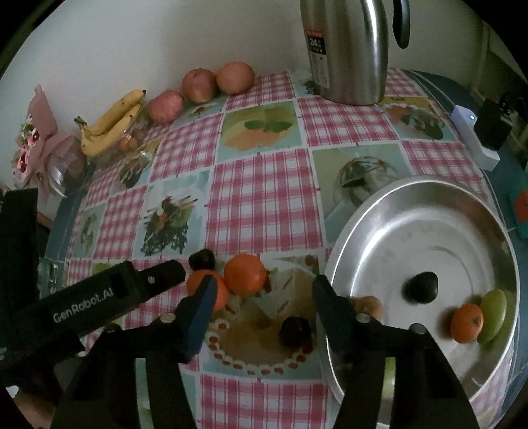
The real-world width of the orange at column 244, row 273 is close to 0.036 m.
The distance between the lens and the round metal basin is 0.156 m.
